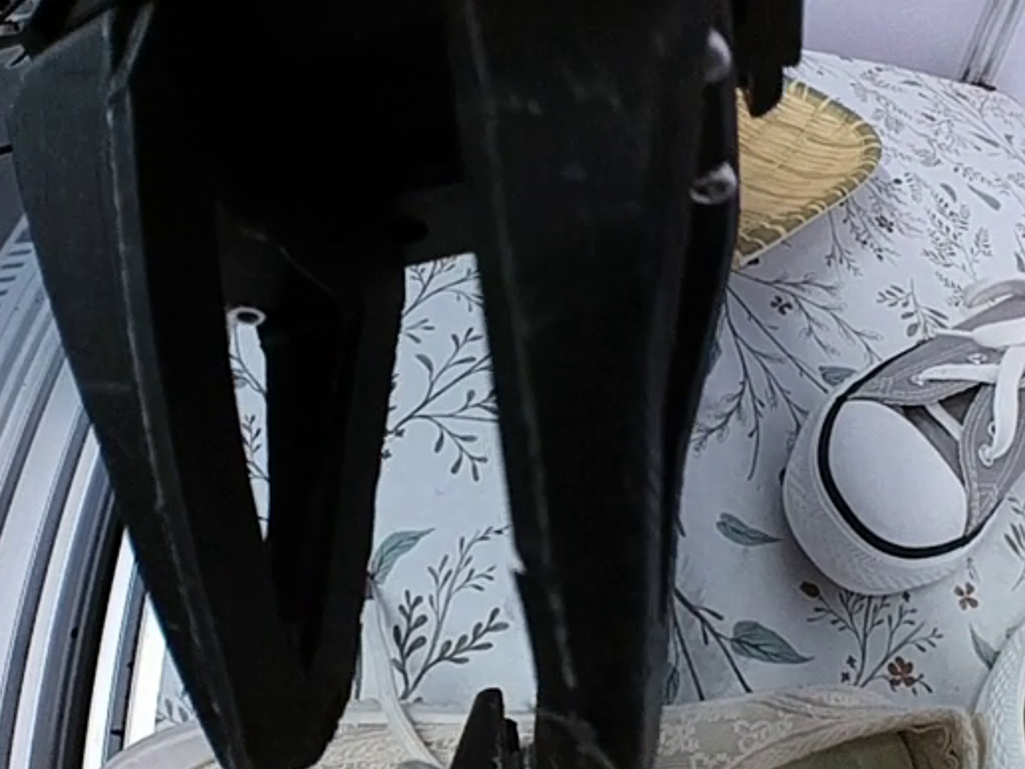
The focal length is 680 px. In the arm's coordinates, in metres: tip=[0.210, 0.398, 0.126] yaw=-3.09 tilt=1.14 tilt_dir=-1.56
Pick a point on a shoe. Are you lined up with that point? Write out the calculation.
Shoe: pixel (906, 461)
Where the gripper would land if lowered straight down: (528, 714)
Error right in the picture ≈ 0.144 m
Error up in the picture ≈ 0.090 m
Picture right, in the arm's axes = (cos(yaw), sin(yaw)) = (cos(-3.09), sin(-3.09)) = (-0.999, -0.052)
Picture up, in the arm's axes = (-sin(yaw), cos(yaw)) = (0.052, -0.999)
Move = error right × picture right + error up × picture up = 0.144 × (-0.999, -0.052) + 0.090 × (0.052, -0.999) = (-0.139, -0.097) m
Target = tip + move = (0.210, 0.398) + (-0.139, -0.097) = (0.071, 0.301) m
Length of the move = √((-0.139)² + (-0.097)²) = 0.169 m
Lined up (within 0.02 m)? 0.169 ≥ 0.02, so no
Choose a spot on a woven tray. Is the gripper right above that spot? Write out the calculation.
Woven tray: pixel (809, 150)
Where the gripper would land if lowered straight down: (528, 714)
Error right in the picture ≈ 0.199 m
Error up in the picture ≈ 0.343 m
Picture right, in the arm's axes = (cos(yaw), sin(yaw)) = (cos(-3.09), sin(-3.09)) = (-0.999, -0.052)
Picture up, in the arm's axes = (-sin(yaw), cos(yaw)) = (0.052, -0.999)
Move = error right × picture right + error up × picture up = 0.199 × (-0.999, -0.052) + 0.343 × (0.052, -0.999) = (-0.181, -0.353) m
Target = tip + move = (0.210, 0.398) + (-0.181, -0.353) = (0.029, 0.045) m
Length of the move = √((-0.181)² + (-0.353)²) = 0.397 m
Lined up (within 0.02 m)? 0.397 ≥ 0.02, so no
